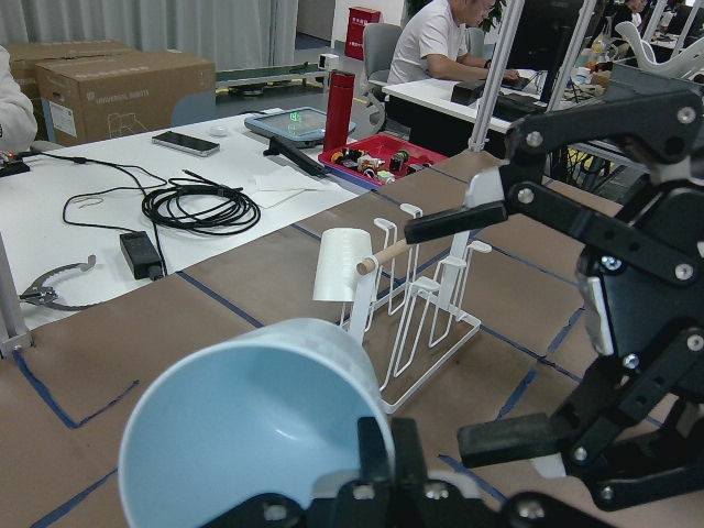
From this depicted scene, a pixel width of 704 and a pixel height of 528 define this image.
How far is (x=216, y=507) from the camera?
0.180 meters

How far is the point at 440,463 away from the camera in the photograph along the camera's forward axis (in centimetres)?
53.5

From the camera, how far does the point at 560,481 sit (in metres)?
0.539

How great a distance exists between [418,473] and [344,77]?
1.292 meters

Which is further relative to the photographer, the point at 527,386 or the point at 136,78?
the point at 136,78

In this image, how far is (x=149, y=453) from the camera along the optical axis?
165 mm

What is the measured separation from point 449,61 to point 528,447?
8.081 ft

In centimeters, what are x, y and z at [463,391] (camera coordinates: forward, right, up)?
(62.8, 13.2, -15.8)

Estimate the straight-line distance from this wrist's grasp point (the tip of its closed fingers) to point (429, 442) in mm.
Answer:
422

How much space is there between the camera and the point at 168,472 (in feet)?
0.563

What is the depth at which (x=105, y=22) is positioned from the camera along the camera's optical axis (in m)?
3.235

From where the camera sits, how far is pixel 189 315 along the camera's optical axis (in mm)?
668

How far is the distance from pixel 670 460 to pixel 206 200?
40.36 inches

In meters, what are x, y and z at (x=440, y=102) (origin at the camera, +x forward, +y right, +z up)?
(2.022, 0.333, 0.638)

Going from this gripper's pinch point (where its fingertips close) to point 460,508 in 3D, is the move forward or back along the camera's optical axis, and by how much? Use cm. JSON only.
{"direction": "back", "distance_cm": 5.2}

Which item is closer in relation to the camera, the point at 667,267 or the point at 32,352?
the point at 667,267

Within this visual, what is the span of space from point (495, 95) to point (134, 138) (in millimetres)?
918

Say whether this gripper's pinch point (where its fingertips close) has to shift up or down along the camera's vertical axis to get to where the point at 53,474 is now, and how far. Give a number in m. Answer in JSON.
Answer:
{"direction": "down", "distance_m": 0.133}

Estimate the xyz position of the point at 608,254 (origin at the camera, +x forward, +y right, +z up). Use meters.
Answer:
(0.171, 0.085, 0.003)

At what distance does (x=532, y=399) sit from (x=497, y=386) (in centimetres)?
4.5

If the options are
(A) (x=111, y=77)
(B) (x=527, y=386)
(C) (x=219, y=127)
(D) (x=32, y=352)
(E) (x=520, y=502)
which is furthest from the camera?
(A) (x=111, y=77)

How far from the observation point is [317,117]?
1583mm

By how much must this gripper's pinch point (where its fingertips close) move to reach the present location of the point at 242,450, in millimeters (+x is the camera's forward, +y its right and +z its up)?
(38, -56, -14)

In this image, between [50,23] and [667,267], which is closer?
[667,267]

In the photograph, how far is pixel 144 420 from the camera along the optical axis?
161 mm

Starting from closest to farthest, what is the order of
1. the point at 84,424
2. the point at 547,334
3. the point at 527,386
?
the point at 84,424
the point at 527,386
the point at 547,334

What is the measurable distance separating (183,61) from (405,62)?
1372mm
